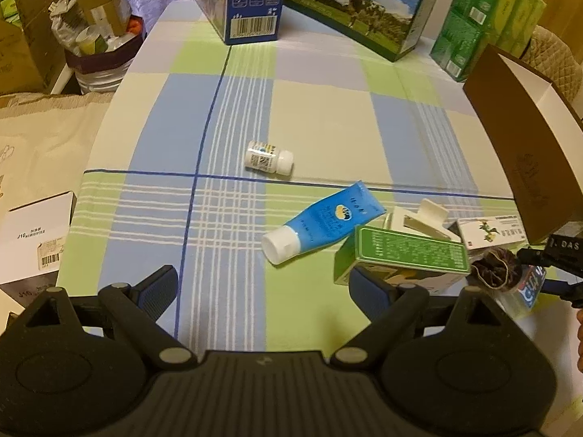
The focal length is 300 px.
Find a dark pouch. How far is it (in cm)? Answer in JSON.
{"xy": [494, 268], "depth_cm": 24.5}
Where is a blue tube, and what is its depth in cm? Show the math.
Location: (320, 223)
Opposite edges: (310, 205), (332, 245)
Span in pixels = sqrt((332 - 310)^2 + (245 - 205)^2) = 46 px
Physical span ≈ 4.2 cm
Distance from the camera = focal length * physical span / span in pixels = 300 * 4.2 / 46 = 27.4 cm
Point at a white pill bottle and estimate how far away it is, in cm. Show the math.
Location: (270, 159)
Opposite edges: (245, 152), (293, 167)
Span in pixels = sqrt((293 - 245)^2 + (167 - 152)^2) = 50 px
Physical span ≈ 5.0 cm
Distance from the camera = focal length * physical span / span in pixels = 300 * 5.0 / 50 = 30.0 cm
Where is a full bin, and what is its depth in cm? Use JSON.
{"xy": [103, 50], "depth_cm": 77.9}
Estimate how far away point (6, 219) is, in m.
0.329
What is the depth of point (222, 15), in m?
0.403
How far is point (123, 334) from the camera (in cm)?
6.9
